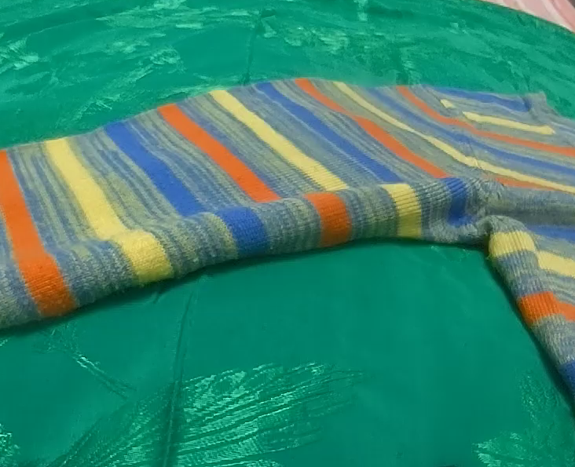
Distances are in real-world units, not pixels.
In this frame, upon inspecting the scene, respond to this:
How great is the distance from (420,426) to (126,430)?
6.8 cm

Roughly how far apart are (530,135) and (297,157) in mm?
179

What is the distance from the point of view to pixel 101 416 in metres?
0.096

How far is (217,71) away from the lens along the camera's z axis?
26.6 cm

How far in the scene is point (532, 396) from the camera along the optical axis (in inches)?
4.64

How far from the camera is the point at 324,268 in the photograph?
14.7cm

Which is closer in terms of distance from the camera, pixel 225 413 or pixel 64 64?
pixel 225 413

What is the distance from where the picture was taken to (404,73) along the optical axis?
0.322 metres

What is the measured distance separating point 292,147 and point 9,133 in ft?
0.422

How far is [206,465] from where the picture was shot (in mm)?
92

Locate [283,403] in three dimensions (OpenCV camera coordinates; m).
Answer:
(-0.001, 0.039, 0.107)

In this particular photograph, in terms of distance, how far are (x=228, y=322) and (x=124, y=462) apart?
0.153 feet

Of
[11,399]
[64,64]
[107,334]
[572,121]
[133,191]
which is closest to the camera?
[11,399]

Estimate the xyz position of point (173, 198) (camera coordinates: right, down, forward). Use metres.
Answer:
(-0.038, -0.012, 0.163)

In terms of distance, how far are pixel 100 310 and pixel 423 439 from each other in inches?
3.50

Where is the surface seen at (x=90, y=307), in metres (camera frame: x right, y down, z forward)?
(-0.053, 0.019, 0.122)

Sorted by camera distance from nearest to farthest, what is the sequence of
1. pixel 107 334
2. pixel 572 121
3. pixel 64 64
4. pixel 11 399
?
pixel 11 399, pixel 107 334, pixel 64 64, pixel 572 121

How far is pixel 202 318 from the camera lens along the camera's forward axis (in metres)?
0.124

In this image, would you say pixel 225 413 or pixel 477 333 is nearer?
pixel 225 413

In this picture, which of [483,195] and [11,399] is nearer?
[11,399]

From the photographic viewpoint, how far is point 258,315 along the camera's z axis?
12.8 centimetres

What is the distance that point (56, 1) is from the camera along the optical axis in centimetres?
45.4

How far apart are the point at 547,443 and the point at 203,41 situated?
0.992 ft
